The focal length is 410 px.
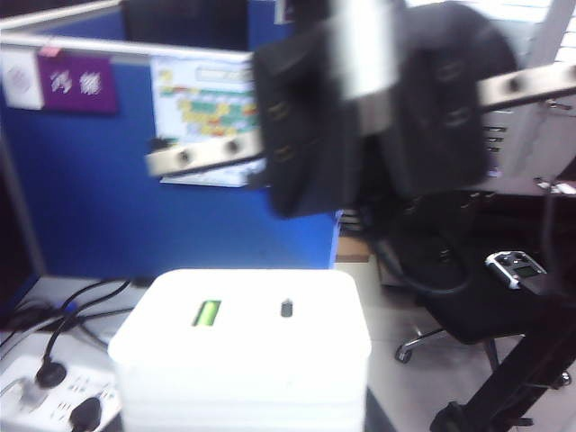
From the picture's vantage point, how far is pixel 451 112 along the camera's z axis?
0.139m

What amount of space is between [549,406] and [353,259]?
3.411ft

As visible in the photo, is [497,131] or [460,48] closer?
[460,48]

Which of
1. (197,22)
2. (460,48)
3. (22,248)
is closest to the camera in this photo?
(460,48)

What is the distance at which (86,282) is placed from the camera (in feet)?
2.698

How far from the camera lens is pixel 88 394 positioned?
1.756 feet

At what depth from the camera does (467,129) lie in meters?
0.139

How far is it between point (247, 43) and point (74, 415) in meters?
1.554

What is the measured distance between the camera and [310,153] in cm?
15.0

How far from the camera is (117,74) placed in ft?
2.051

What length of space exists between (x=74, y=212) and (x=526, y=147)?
193.6cm

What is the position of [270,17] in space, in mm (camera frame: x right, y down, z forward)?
(-100, -797, 1637)

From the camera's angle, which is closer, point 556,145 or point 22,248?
point 22,248

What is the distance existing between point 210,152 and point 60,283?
2.584ft

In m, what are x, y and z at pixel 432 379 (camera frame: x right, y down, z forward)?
(0.519, 0.615, 1.557)

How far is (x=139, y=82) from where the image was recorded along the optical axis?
2.072 ft

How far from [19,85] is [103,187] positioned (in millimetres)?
197

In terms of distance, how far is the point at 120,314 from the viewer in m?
0.756

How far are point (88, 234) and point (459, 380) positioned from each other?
141.2 cm

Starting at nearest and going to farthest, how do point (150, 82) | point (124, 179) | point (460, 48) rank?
point (460, 48), point (150, 82), point (124, 179)

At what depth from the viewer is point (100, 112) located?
655mm

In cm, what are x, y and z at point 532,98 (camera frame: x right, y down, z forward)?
(8.6, -4.3, 14.9)

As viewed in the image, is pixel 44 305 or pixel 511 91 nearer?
pixel 511 91
